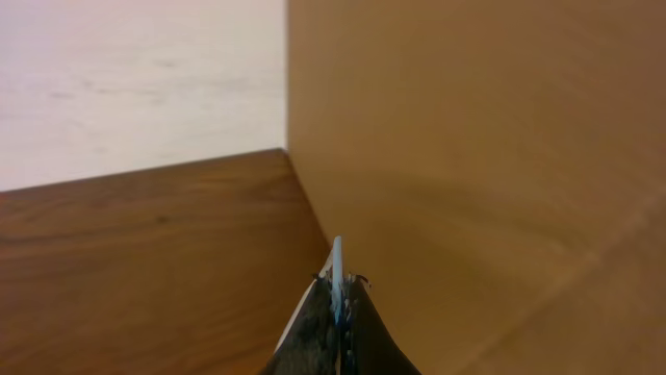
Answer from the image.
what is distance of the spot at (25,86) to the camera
14.6 in

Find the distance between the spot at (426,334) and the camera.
10.9 in

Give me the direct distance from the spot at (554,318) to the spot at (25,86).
20.5 in

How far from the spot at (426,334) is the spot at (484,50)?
8.7 in

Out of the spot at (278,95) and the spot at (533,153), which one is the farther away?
the spot at (278,95)

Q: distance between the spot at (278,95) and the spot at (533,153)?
16.0 in

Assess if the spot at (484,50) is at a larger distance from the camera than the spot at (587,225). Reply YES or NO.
YES

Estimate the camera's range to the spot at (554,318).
6.4 in

